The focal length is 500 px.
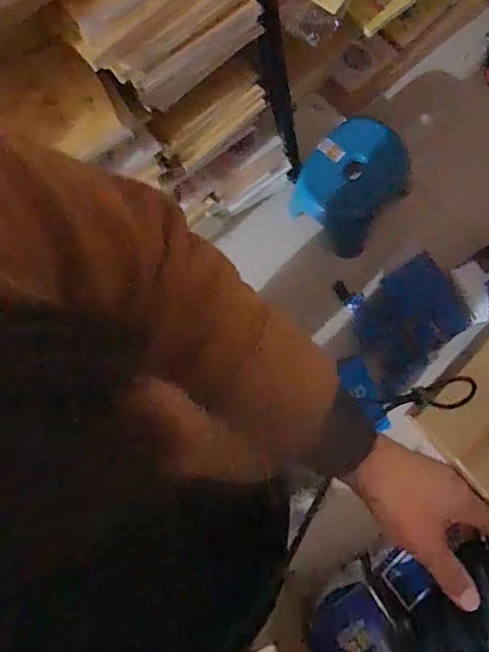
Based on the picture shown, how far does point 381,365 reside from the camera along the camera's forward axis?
1214mm

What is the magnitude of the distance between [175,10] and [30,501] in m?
0.498

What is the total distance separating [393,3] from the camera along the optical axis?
81.1 cm

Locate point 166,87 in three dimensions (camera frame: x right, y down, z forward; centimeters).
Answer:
(-9.6, -29.9, 59.4)

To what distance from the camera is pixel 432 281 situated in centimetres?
114.5

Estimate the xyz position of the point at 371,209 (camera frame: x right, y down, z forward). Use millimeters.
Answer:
(311, -283, 1143)

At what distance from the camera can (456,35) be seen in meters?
1.175

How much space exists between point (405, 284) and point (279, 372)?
0.379 meters

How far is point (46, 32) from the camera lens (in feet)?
1.609

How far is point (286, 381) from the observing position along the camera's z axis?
1293 millimetres

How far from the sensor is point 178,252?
14.51 inches

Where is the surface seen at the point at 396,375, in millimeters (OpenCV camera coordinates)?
(373, 109, 1205)

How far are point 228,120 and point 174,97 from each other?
0.197 meters

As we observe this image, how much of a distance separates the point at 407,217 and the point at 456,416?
59.7 centimetres

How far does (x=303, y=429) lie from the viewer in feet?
4.057

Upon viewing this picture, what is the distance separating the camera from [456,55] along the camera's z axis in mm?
1172

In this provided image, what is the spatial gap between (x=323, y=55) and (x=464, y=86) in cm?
46.8
